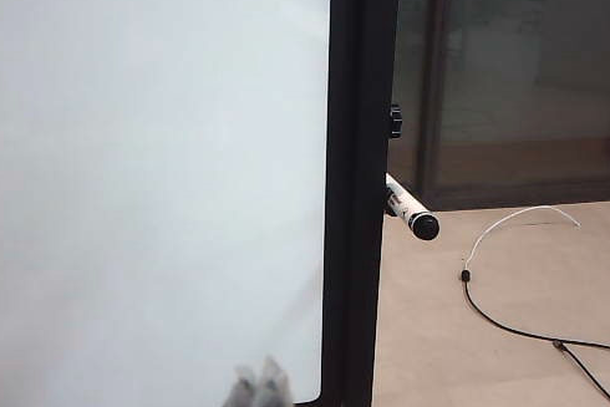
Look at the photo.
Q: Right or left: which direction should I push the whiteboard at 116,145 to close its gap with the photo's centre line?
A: right
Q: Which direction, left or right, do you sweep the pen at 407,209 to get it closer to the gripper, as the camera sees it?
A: left
